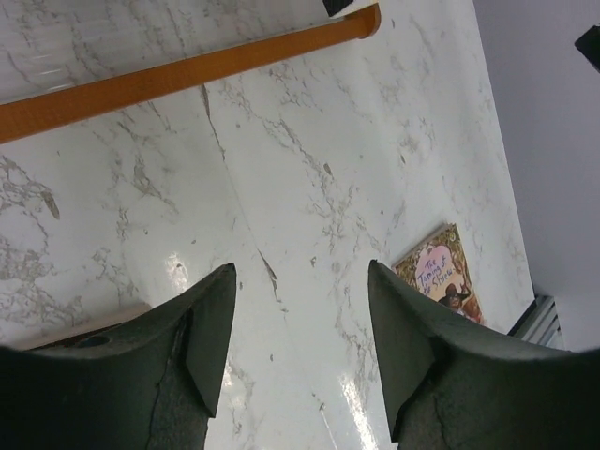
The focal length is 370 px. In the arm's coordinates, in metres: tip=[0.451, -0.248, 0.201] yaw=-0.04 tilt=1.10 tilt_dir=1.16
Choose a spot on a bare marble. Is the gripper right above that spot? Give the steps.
Bare marble: at (298, 169)
Spot straight below the gripper: (174, 268)
Gap right in the picture ≈ 0.120 m
Gap up in the picture ≈ 0.100 m
Picture right, in the arm's axes = (cos(yaw), sin(yaw)) = (cos(-0.04), sin(-0.04)) = (0.999, -0.040)
Picture up, in the arm's axes = (-sin(yaw), cos(yaw)) = (0.040, 0.999)
Move = gap right × picture right + gap up × picture up = 0.120 × (0.999, -0.040) + 0.100 × (0.040, 0.999) = (0.124, 0.095) m
Goal = tip + move = (0.451, -0.248) + (0.124, 0.095) = (0.575, -0.153) m
Length of the move = √(0.124² + 0.095²) = 0.156 m
Lined up (within 0.02 m)? 0.156 ≥ 0.02, so no
